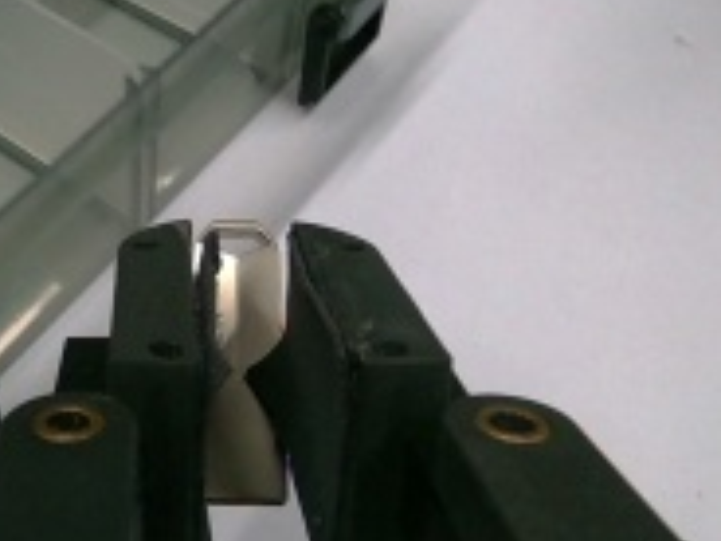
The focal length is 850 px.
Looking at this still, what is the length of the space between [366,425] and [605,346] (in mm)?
99

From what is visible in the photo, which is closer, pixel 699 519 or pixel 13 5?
pixel 13 5

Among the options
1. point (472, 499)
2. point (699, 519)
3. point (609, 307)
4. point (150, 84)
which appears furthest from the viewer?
point (609, 307)

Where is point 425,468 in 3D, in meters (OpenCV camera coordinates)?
(0.005, 0.018, 0.078)

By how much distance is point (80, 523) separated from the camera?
0.188 ft

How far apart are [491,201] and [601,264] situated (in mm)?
24

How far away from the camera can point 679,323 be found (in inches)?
6.82

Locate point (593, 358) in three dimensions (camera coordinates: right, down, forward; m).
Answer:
(0.041, 0.016, 0.165)

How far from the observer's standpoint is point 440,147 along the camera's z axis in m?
0.187

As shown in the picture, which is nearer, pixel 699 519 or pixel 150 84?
pixel 150 84

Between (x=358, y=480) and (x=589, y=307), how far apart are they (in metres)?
0.102

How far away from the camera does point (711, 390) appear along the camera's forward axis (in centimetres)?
16.6

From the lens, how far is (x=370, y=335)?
7.9 cm

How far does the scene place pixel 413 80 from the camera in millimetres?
196

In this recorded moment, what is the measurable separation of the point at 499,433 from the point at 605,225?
0.117 metres

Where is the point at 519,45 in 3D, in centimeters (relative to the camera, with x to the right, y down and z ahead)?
(3.5, -5.2, 20.9)

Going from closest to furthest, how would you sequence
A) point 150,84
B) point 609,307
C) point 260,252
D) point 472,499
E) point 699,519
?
point 472,499
point 260,252
point 150,84
point 699,519
point 609,307

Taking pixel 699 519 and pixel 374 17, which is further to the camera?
pixel 374 17

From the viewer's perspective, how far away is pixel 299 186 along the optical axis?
0.173m

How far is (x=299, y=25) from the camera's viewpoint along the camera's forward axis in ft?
0.551

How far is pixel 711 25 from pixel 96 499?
209 millimetres

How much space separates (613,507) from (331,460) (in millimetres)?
25

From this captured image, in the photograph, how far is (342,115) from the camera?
186 mm
